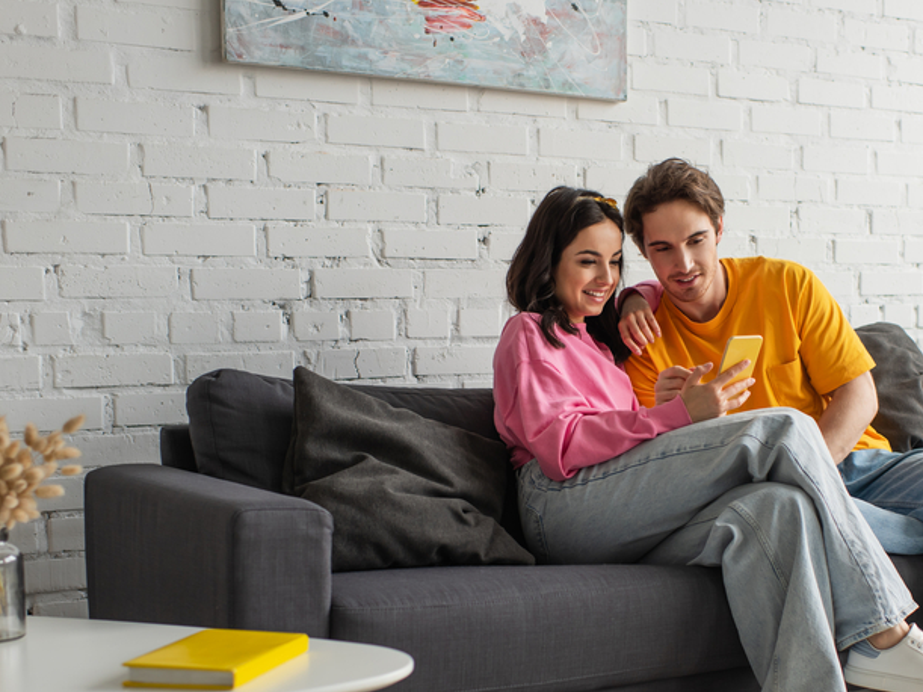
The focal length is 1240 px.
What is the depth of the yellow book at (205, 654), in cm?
131.4
